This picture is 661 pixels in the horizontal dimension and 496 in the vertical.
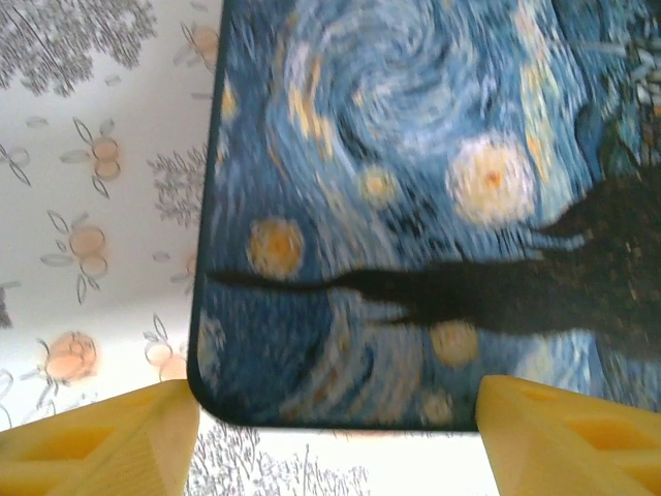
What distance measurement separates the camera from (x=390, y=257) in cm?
9.4

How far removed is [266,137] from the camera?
92 millimetres

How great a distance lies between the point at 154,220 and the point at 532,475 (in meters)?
0.148

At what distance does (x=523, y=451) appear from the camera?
75 mm

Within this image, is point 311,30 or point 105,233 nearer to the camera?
point 311,30

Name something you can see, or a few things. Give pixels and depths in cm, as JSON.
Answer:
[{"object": "painted box", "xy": [413, 206], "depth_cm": 9.6}]

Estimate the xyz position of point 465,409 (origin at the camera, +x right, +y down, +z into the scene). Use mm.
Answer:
(30, 37, 93)

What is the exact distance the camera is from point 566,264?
99 mm

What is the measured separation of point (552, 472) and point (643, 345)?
55 millimetres

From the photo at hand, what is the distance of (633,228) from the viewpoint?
0.335 feet

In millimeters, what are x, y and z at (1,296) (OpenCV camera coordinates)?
(-126, 18, 150)

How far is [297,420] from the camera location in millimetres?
88

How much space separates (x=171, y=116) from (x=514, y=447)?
16.2 centimetres

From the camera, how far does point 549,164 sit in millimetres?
101

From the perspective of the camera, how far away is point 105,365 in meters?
0.153

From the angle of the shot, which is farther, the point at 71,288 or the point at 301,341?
the point at 71,288

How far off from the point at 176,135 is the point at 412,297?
0.122 metres
